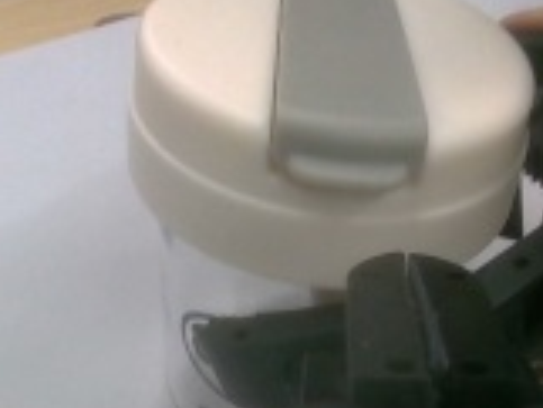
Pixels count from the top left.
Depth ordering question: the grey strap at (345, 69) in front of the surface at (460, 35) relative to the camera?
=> yes
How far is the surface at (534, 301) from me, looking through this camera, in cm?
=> 13.4
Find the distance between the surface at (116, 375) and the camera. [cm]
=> 22.1
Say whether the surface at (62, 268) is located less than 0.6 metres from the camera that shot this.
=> yes
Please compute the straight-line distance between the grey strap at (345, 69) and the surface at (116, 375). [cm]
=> 13.1
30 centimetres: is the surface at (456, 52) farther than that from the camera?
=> no
